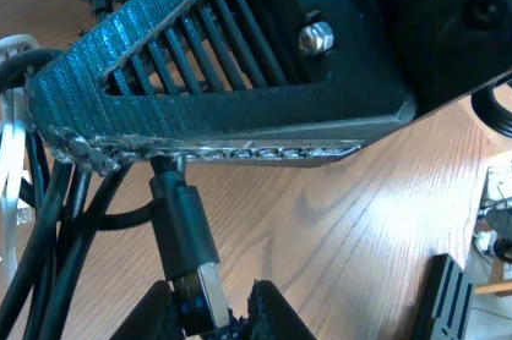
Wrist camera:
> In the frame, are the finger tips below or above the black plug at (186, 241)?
In the frame, the finger tips are below the black plug at (186, 241).
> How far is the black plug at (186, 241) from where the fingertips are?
Estimated at 2.0 centimetres.
